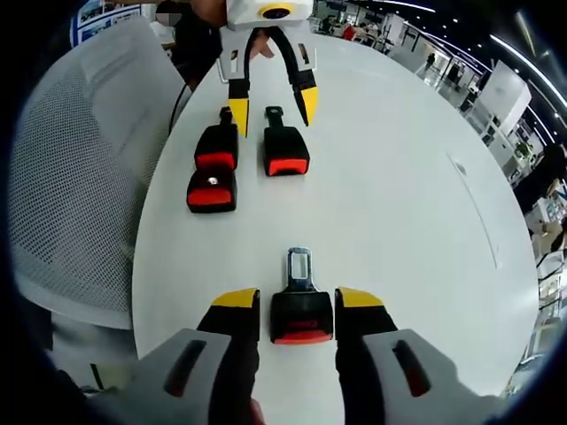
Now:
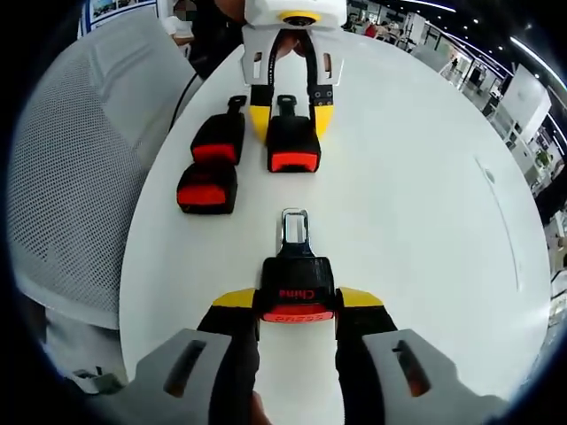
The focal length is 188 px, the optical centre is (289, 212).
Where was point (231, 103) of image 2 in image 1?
[223, 113]
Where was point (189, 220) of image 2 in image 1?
[197, 219]
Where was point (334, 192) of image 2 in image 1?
[321, 190]
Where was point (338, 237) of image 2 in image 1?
[328, 228]
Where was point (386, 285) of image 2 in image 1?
[372, 266]
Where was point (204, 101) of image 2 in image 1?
[196, 109]
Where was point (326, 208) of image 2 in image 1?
[316, 204]
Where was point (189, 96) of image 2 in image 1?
[182, 105]
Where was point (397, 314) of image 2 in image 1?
[384, 290]
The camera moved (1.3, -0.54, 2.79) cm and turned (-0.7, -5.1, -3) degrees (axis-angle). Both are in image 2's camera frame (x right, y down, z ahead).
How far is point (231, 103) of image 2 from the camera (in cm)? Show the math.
In image 1: (223, 113)
Lens distortion: too large to triangulate
Estimated depth ≈ 23.5 cm
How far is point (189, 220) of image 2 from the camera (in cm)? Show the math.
In image 1: (197, 219)
Lens distortion: too large to triangulate
Estimated depth ≈ 15.5 cm
